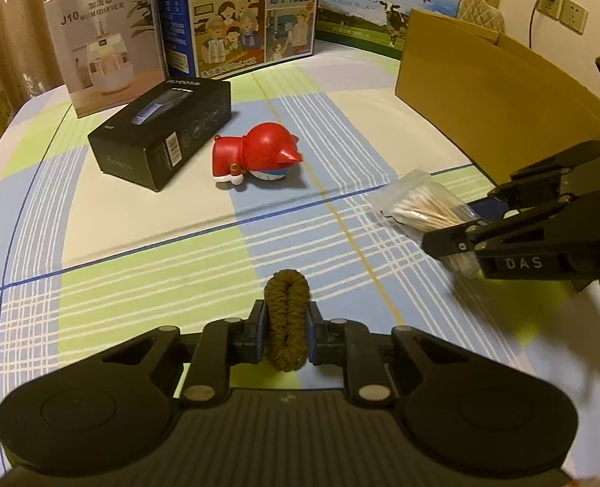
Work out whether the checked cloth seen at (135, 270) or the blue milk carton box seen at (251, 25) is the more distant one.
Ranking the checked cloth seen at (135, 270) and the blue milk carton box seen at (251, 25) by depth, the farther comes out as the blue milk carton box.
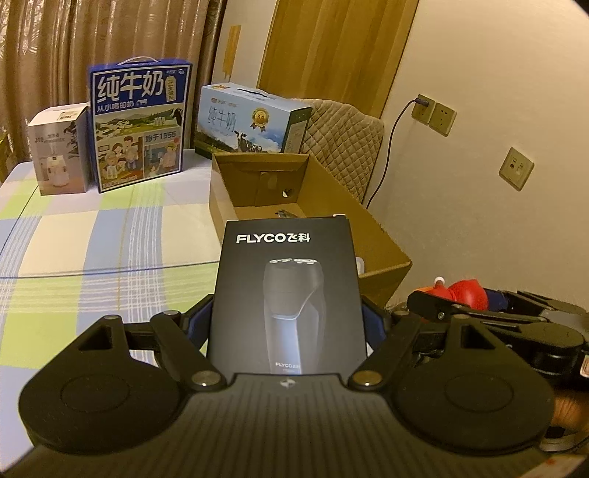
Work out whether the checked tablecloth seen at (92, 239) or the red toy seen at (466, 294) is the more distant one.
Ranking the checked tablecloth seen at (92, 239) and the red toy seen at (466, 294) by depth, the farther comes out as the checked tablecloth.
